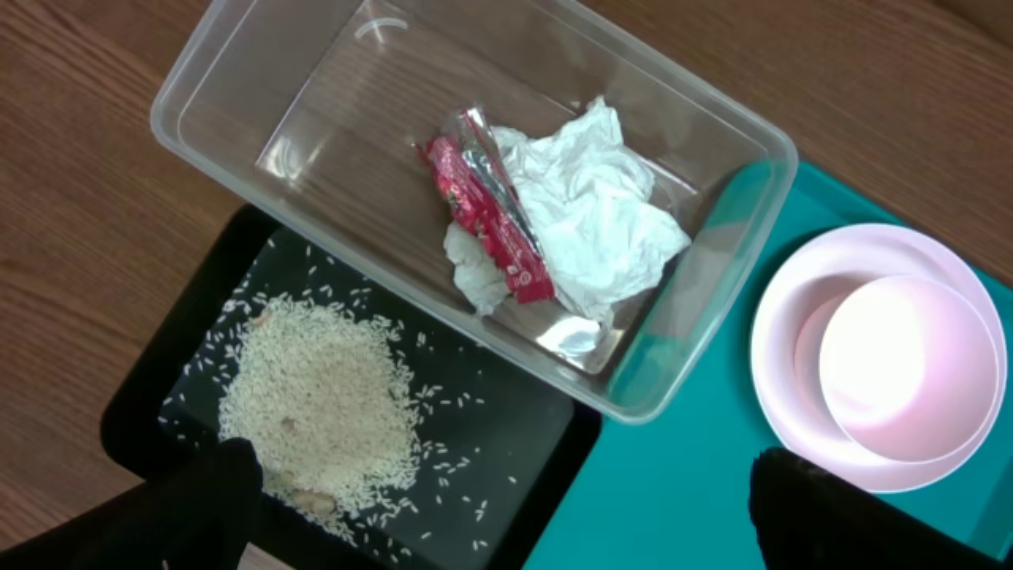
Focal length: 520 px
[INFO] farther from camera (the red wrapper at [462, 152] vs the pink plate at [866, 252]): pink plate
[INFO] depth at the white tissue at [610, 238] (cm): 34.8
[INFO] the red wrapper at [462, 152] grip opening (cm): 4.0
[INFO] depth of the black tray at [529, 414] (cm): 36.3
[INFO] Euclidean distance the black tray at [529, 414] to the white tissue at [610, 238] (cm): 13.5
